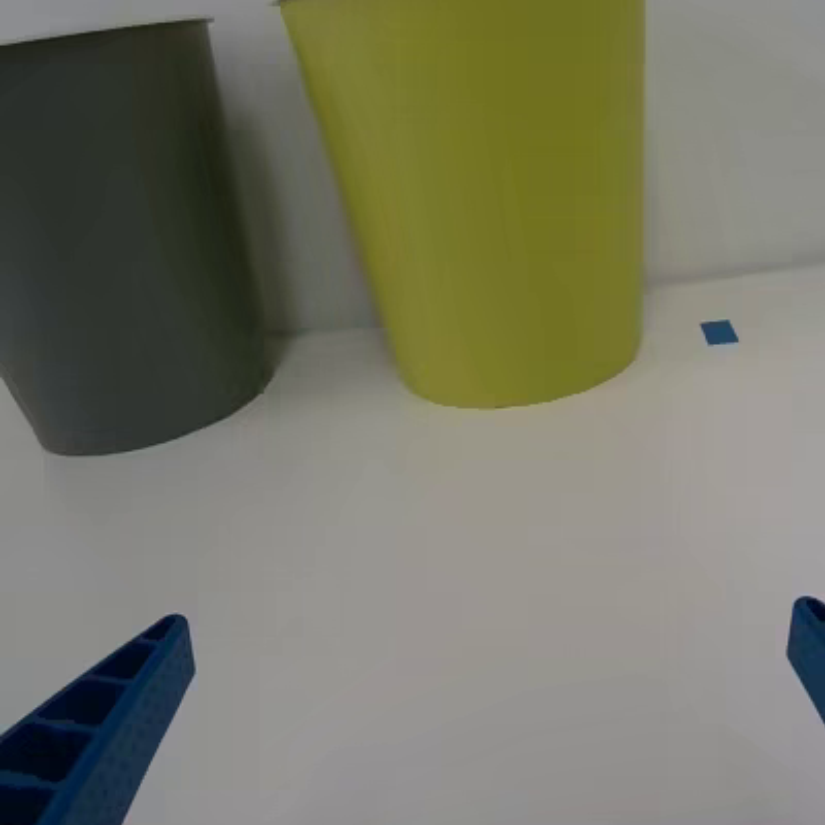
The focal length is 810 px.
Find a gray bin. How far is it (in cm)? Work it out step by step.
Position in the image: (124, 281)
Endpoints: (86, 33), (144, 443)
Span in the image = sqrt((144 - 86)**2 + (443 - 33)**2) = 414 px
Actual span ~ 23.1 cm
Depth = focal length * actual span / span in the image = 810 * 23.1 / 414 = 45.2 cm
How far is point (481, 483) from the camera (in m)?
0.398
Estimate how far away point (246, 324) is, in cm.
53.3
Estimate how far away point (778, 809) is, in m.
0.219
